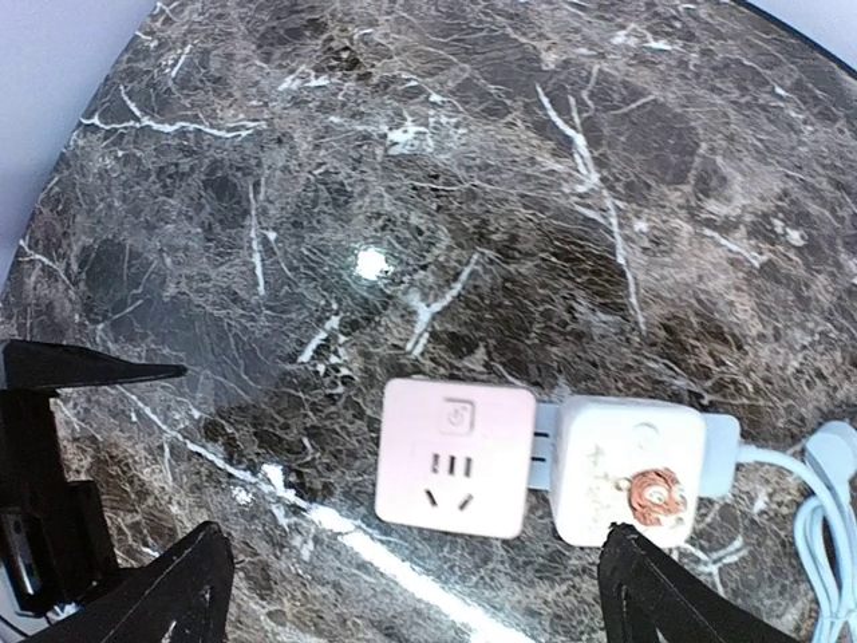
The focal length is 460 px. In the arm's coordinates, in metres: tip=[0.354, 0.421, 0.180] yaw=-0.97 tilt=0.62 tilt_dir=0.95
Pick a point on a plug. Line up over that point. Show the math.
Plug: pixel (457, 438)
Where the gripper would land: (465, 484)
Gap right in the image ≈ -0.003 m
Gap up in the image ≈ 0.018 m
Image right, in the arm's axes = (cos(yaw), sin(yaw)) = (cos(-0.97), sin(-0.97)) = (0.565, -0.825)
Image up, in the arm's axes = (-sin(yaw), cos(yaw)) = (0.825, 0.565)
Move = gap right × image right + gap up × image up = -0.003 × (0.565, -0.825) + 0.018 × (0.825, 0.565) = (0.013, 0.013) m
Target = tip + move = (0.354, 0.421) + (0.013, 0.013) = (0.367, 0.434) m
Distance to move = √(0.013² + 0.013²) = 0.018 m
Lined up before the move (within 0.02 m)? 0.018 < 0.02, so yes
